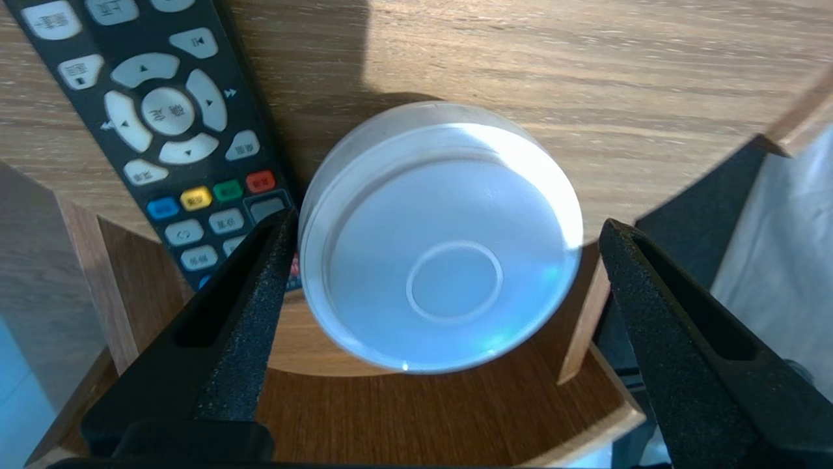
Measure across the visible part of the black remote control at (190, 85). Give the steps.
Actual size ~ 4.9 cm
Edge pixels: (100, 145), (243, 51)
Apparent size = sqrt((243 - 100)**2 + (145 - 51)**2) = 171 px
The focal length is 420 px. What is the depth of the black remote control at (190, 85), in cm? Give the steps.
Distance from the camera = focal length * actual size / apparent size = 420 * 4.9 / 171 = 12.0 cm
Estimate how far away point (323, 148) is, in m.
0.15
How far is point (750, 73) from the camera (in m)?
0.16
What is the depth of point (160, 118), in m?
0.12
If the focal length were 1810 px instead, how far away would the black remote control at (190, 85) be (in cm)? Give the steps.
Distance from the camera = focal length * actual size / apparent size = 1810 * 4.9 / 171 = 51.9 cm
